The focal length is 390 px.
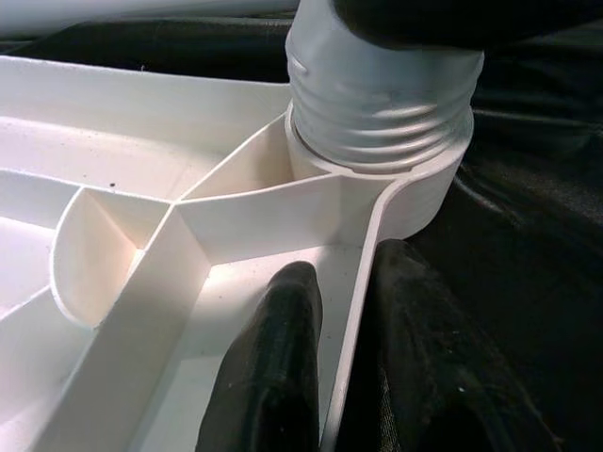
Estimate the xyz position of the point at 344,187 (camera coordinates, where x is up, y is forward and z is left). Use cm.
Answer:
(1.0, 10.2, -1.1)

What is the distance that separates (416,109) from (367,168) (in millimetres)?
21

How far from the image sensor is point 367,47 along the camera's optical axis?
0.074 metres

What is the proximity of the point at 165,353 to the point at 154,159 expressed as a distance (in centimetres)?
10.0

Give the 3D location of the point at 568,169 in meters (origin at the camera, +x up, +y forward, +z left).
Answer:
(0.019, 0.132, -0.092)

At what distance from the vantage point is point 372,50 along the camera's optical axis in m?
0.074

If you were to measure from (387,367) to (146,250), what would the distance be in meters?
0.077

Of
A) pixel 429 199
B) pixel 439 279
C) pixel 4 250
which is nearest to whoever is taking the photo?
pixel 439 279

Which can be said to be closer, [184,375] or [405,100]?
[405,100]

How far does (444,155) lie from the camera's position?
9.6 cm

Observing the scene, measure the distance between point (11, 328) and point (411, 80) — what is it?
0.131 metres

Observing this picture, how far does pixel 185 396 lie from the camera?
0.111 m

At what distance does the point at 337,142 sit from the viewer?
0.317 ft

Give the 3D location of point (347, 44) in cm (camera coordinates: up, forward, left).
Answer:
(3.6, 7.5, -0.8)

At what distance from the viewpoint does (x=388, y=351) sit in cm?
7.0

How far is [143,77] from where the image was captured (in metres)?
0.154

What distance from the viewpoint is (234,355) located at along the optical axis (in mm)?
65

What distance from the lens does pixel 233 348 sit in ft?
0.224

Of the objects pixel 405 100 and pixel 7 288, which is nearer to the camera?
pixel 405 100

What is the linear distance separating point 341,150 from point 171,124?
0.341ft

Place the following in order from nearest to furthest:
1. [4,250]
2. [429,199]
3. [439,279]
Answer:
[439,279] < [429,199] < [4,250]

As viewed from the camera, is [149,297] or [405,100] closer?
[405,100]
